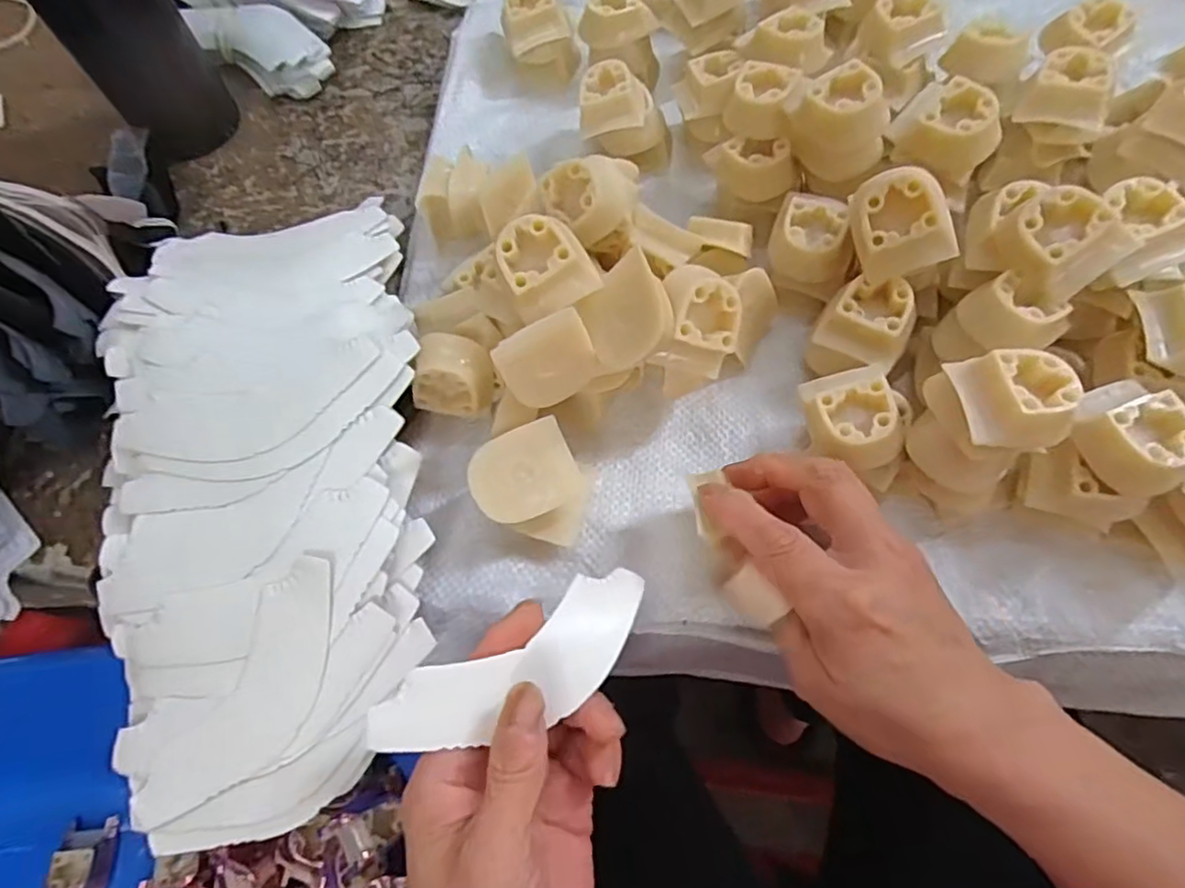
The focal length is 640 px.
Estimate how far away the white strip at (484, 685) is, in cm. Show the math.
Opposite edges: (367, 748), (644, 589)
Physical size: about 12.1 cm
Size in pixels = sqrt((644 - 367)^2 + (748 - 589)^2) = 319 px
Depth = focal length * physical size / size in pixels = 640 * 12.1 / 319 = 24.3 cm
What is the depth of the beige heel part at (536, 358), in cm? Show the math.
Opposite edges: (504, 384), (590, 340)
Physical size: about 4.2 cm
Size in pixels = sqrt((590 - 504)^2 + (384 - 340)^2) = 97 px
Depth = focal length * physical size / size in pixels = 640 * 4.2 / 97 = 27.7 cm
